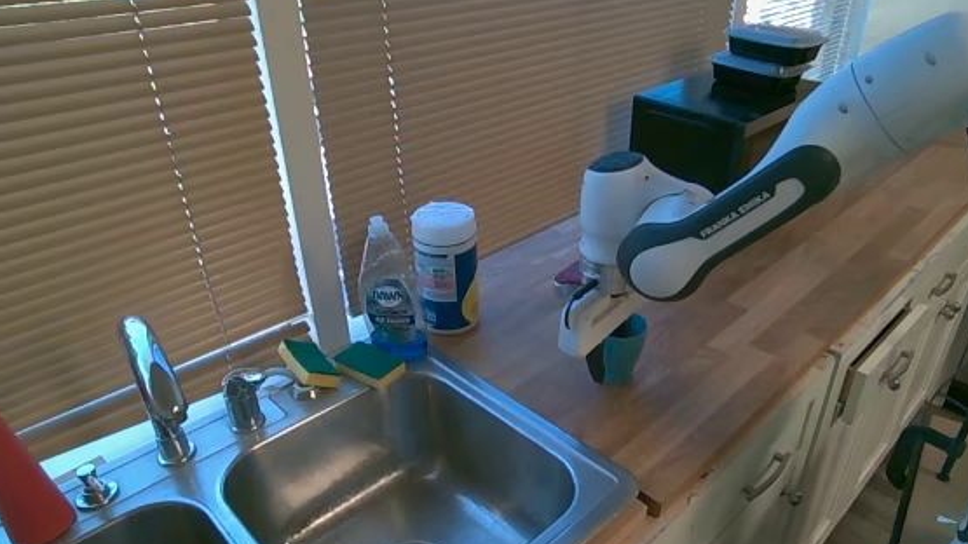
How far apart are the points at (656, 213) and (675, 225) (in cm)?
5.8
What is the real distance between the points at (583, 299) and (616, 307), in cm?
7.3
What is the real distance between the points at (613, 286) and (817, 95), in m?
0.34
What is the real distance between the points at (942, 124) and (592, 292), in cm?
43.4
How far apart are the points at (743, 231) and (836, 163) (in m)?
0.11
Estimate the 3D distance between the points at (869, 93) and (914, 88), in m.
0.04
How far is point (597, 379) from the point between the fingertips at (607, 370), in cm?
3.4
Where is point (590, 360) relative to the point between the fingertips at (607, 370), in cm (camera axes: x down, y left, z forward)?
-2.1, 3.2, -4.6
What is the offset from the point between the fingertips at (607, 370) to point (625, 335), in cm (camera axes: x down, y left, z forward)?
-5.5, -2.2, -2.4
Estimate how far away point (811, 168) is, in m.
0.69
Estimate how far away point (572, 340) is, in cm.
93.4
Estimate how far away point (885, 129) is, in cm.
67.5
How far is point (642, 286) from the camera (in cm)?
80.3
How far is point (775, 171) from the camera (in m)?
0.70
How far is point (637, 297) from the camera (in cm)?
101.3
